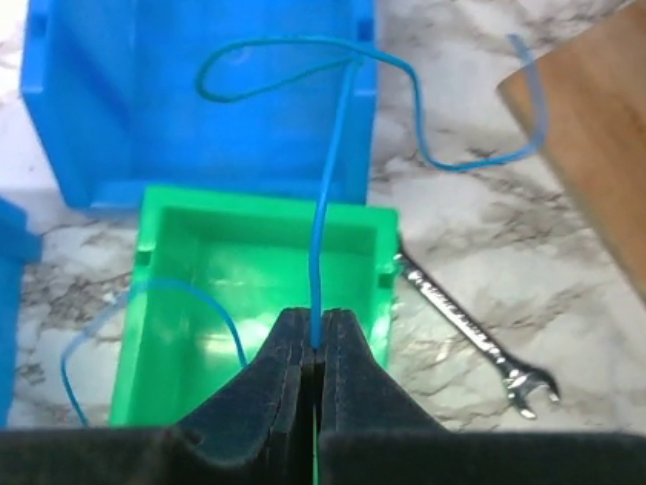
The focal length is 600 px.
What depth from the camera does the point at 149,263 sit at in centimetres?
27.7

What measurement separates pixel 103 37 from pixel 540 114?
25.6cm

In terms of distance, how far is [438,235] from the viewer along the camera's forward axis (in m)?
0.362

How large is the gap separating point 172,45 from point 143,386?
0.213m

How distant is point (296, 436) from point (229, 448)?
0.012 meters

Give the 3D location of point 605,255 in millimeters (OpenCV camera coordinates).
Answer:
(173, 8, 361)

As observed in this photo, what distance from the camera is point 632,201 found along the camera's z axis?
0.355m

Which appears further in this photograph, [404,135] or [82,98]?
[404,135]

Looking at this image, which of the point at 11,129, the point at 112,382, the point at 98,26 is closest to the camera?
the point at 98,26

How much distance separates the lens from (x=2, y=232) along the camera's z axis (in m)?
0.314

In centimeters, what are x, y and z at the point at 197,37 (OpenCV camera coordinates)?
(-7.8, -12.8, 37.9)

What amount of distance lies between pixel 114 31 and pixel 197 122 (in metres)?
0.067

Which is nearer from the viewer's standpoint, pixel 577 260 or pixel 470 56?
pixel 577 260

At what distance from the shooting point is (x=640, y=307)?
356mm

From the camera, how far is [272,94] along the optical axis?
373 millimetres

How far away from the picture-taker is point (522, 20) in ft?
1.277

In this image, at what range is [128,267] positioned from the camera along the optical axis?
35.6cm
